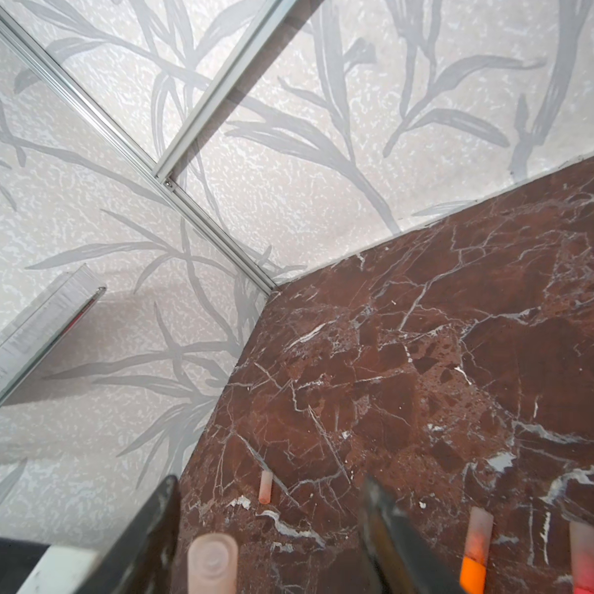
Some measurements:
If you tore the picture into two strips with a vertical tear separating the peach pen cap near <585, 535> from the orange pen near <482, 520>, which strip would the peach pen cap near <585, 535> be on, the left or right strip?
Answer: Right.
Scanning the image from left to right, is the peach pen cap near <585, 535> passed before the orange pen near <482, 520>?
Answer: No.
